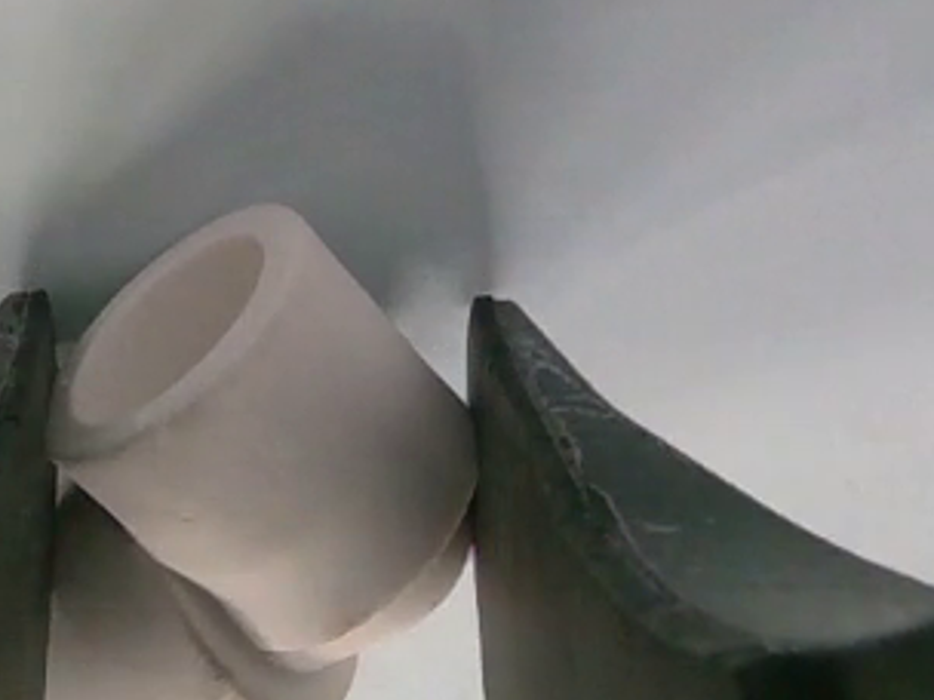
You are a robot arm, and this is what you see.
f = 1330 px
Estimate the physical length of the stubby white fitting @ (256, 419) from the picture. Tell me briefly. Estimated 4.5 cm.
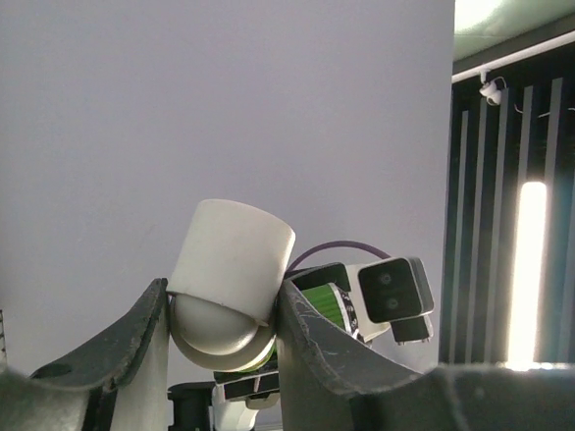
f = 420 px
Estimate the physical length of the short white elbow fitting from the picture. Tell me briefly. Estimated 5.2 cm.
